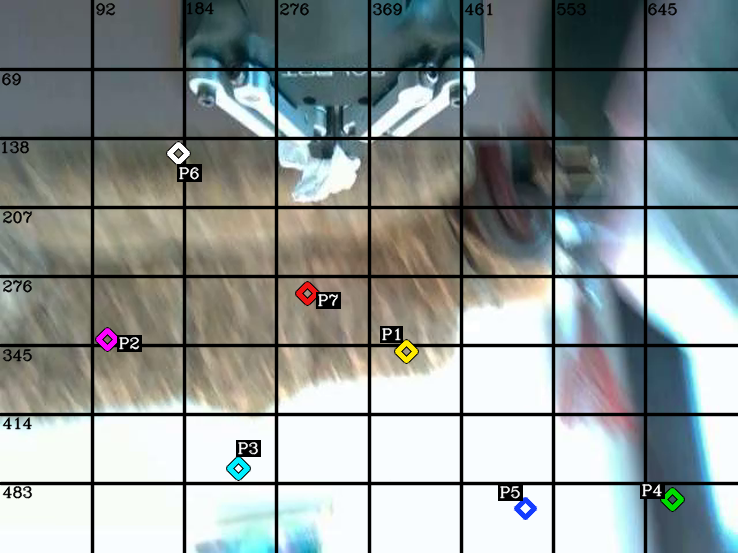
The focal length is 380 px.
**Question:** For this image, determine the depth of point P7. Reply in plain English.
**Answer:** The depth is 1.5 m.

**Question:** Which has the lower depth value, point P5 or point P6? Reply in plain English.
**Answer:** I'd say point P6.

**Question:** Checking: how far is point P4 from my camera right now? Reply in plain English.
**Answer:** Roughly 1.8 m from the viewpoint.

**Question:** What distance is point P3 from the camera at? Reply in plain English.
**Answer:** The depth is 1.7 m.

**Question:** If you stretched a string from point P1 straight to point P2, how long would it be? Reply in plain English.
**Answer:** 1.1 m or so.

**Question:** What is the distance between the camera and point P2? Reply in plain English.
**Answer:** It's roughly 1.3 m from the lens.

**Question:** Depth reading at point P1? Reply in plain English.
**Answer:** That's 1.6 m.

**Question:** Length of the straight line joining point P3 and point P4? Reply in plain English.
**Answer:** Best guess: 2.1 m.

